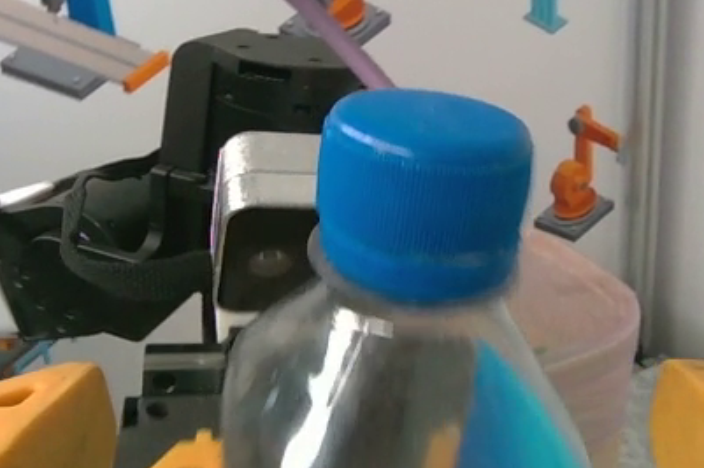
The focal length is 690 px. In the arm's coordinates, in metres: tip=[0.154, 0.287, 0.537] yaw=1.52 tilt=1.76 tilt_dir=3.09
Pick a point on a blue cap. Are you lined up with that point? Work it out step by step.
Blue cap: at (423, 172)
Going straight down, the gripper lands at: (381, 397)
Gap right in the picture: about 0.006 m
Gap up in the picture: about -0.003 m
Picture right, in the arm's axes = (cos(yaw), sin(yaw)) = (cos(1.52), sin(1.52)) = (0.051, 0.999)
Picture up, in the arm's axes = (-sin(yaw), cos(yaw)) = (-0.999, 0.051)
Move = gap right * picture right + gap up * picture up = 0.006 * (0.051, 0.999) + (-0.003) * (-0.999, 0.051) = (0.003, 0.006) m
Target = tip + move = (0.154, 0.287) + (0.003, 0.006) = (0.157, 0.293) m
Length of the move = sqrt(0.003^2 + 0.006^2) = 0.007 m
Lined up (within 0.02 m)? 0.007 < 0.02, so yes
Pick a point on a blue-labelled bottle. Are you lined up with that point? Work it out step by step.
Blue-labelled bottle: at (401, 435)
Going straight down, the gripper lands at: (381, 397)
Gap right in the picture: about 0.002 m
Gap up in the picture: about -0.009 m
Picture right, in the arm's axes = (cos(yaw), sin(yaw)) = (cos(1.52), sin(1.52)) = (0.051, 0.999)
Picture up, in the arm's axes = (-sin(yaw), cos(yaw)) = (-0.999, 0.051)
Move = gap right * picture right + gap up * picture up = 0.002 * (0.051, 0.999) + (-0.009) * (-0.999, 0.051) = (0.009, 0.002) m
Target = tip + move = (0.154, 0.287) + (0.009, 0.002) = (0.163, 0.289) m
Length of the move = sqrt(0.009^2 + 0.002^2) = 0.009 m
Lined up (within 0.02 m)? 0.009 < 0.02, so yes
